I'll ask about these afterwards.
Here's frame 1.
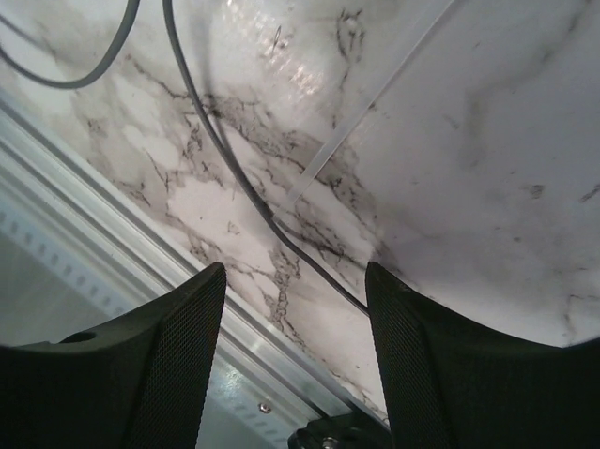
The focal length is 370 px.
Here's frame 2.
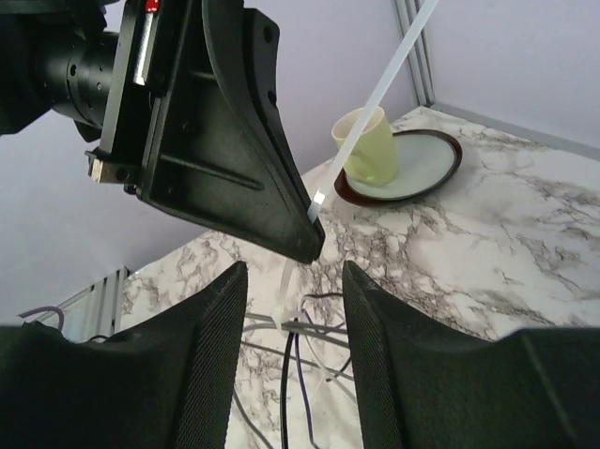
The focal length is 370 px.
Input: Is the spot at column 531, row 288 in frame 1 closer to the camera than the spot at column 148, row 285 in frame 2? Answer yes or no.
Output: Yes.
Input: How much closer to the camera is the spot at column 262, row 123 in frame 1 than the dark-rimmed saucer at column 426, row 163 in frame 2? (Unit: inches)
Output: 17.4
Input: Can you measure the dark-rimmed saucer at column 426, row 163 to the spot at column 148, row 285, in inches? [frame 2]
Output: 21.0
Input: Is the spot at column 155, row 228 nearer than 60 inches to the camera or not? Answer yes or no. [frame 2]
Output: Yes.
